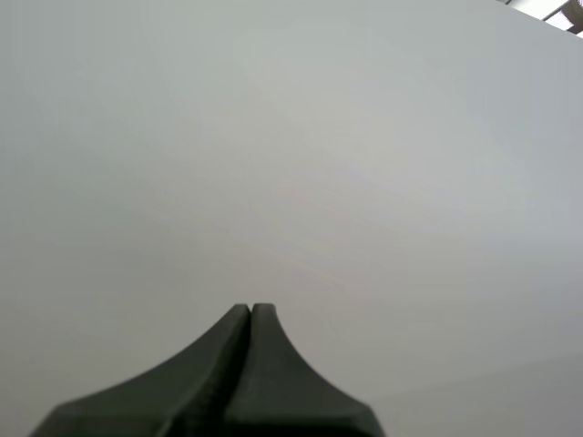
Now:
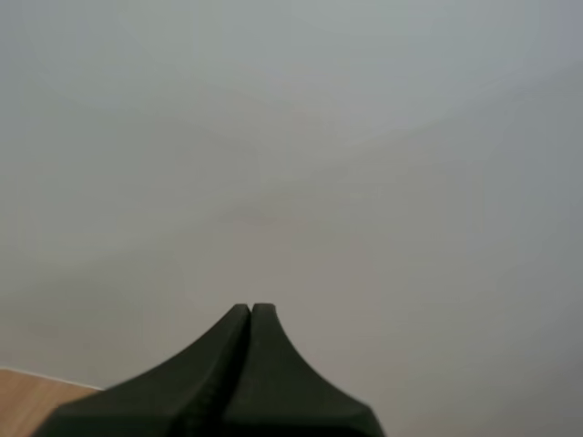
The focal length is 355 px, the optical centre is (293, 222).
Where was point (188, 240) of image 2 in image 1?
out of view
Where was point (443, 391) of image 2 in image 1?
out of view
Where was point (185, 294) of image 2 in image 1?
out of view
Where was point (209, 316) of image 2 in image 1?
out of view
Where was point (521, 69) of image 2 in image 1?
[391, 385]
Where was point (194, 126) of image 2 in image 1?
hidden
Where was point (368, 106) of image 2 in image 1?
hidden
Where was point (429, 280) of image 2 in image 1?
out of view
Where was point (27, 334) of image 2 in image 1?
out of view
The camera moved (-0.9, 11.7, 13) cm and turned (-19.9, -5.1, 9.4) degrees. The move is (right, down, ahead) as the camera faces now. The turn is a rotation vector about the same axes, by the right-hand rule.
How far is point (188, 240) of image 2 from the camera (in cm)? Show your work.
Match in image 1: out of view, so can't triangulate
Depth ≈ 30.7 cm
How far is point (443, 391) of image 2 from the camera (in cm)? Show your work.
Match in image 1: out of view, so can't triangulate
Depth ≈ 36.3 cm
